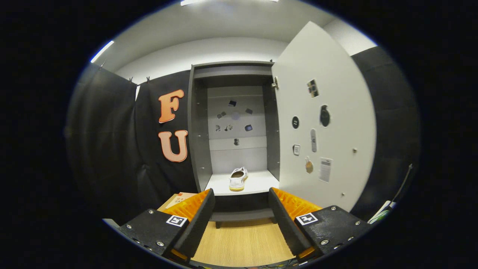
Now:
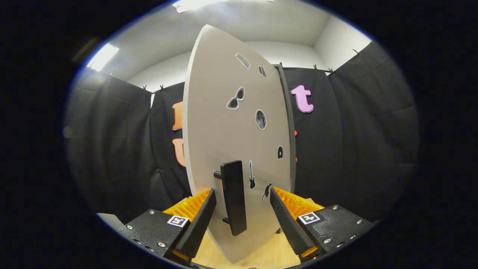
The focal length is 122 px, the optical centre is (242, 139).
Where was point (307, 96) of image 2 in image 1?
hidden
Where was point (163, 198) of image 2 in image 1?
[151, 195]
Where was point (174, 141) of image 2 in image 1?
[161, 134]
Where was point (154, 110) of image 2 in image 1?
[139, 102]
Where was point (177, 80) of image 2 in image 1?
[165, 72]
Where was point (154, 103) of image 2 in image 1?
[139, 95]
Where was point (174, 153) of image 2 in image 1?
[161, 147]
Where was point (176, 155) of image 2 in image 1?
[162, 150]
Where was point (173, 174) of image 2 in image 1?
[159, 170]
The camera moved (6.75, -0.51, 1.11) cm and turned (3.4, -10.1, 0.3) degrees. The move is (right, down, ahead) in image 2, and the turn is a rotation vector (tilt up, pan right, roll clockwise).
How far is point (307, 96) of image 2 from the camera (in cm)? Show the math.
Match in image 1: hidden, so can't triangulate
Depth ≈ 92.2 cm
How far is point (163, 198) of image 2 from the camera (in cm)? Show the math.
Match in image 1: (151, 195)
Lens distortion: too large to triangulate
Depth ≈ 84.1 cm
